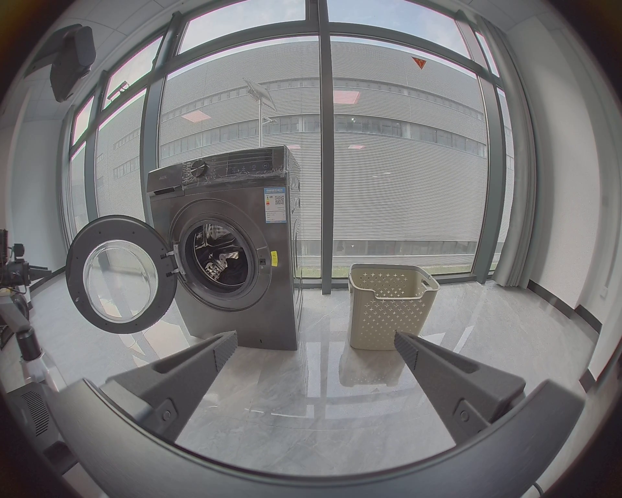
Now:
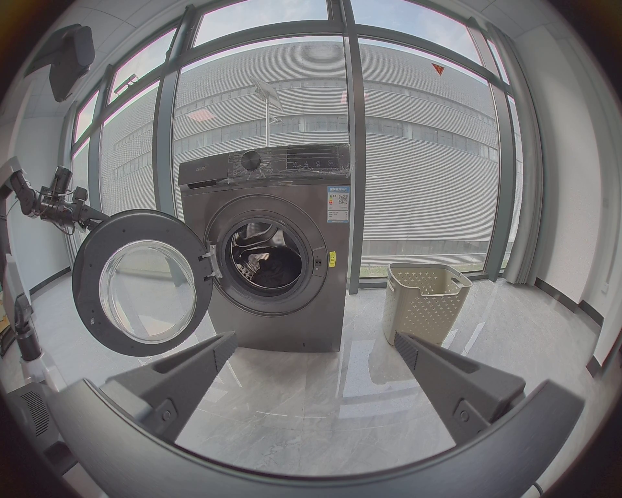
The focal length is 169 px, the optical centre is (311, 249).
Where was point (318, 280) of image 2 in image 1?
[265, 278]
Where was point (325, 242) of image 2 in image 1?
[266, 241]
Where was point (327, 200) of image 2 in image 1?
[264, 201]
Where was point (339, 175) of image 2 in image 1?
[273, 176]
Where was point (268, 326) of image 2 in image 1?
[226, 320]
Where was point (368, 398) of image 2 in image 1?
[316, 400]
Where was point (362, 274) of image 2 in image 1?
[335, 274]
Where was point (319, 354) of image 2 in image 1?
[277, 351]
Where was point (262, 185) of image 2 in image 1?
[209, 191]
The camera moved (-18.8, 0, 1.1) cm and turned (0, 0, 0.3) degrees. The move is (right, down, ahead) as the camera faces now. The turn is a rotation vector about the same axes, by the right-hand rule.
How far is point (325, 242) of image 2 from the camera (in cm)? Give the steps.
Match in image 1: (266, 241)
Lens distortion: small
Without the rotation = (266, 241) rotated by (0, 0, -0.3) degrees = (266, 241)
Shift in x = 266 − 325 = -59 px
Pixels from centre = 266 − 311 = -45 px
Depth = (focal length × move right − pixels from centre × move ahead) ÷ shift = (169 × (-18.8) − (-45) × 1.1) ÷ (-59) = (-3177.2 − (-49.5)) ÷ (-59) = -3127.7 ÷ (-59) = 53.0 cm
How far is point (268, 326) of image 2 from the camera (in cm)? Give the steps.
Match in image 1: (226, 320)
Lens distortion: too large to triangulate
Depth by eye ≈ 64.1 cm
